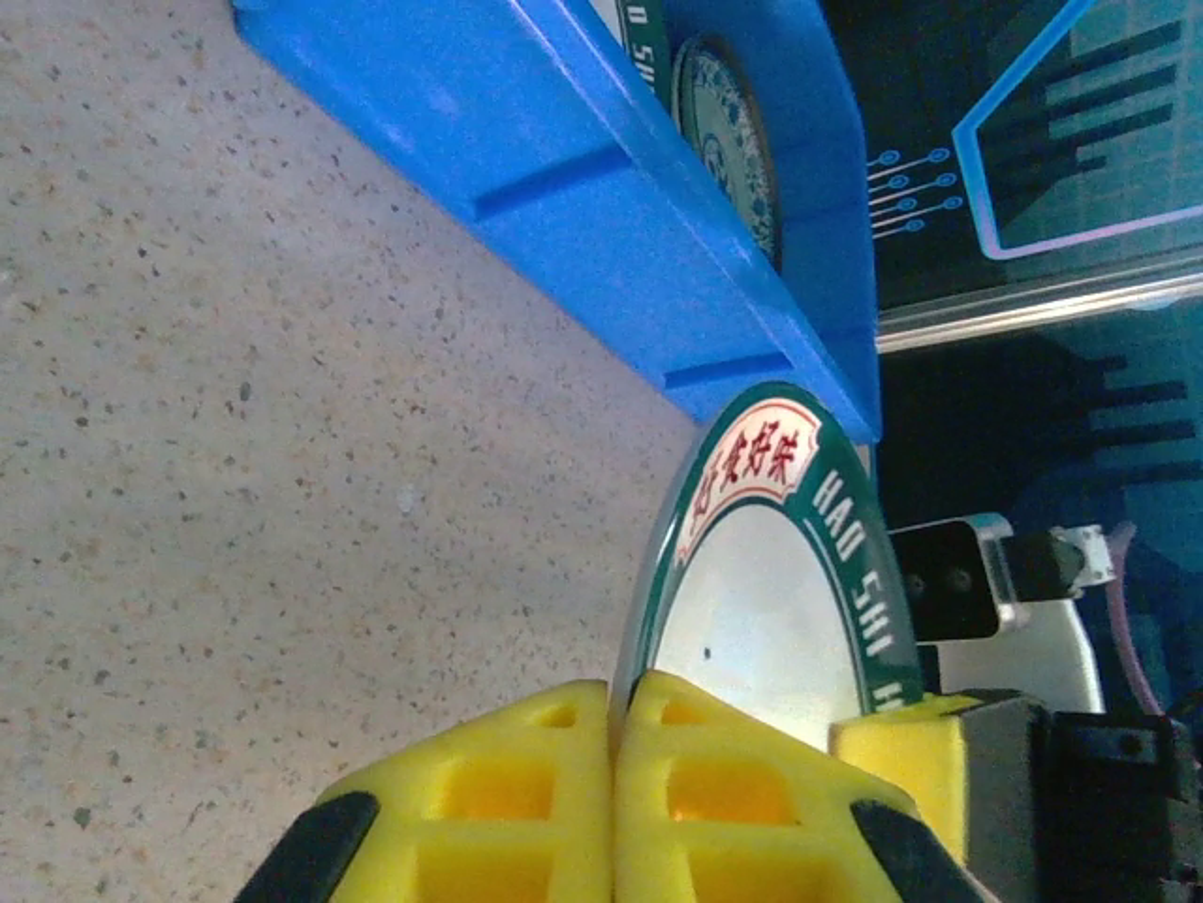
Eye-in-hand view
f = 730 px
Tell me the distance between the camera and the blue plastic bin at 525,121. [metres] 0.220
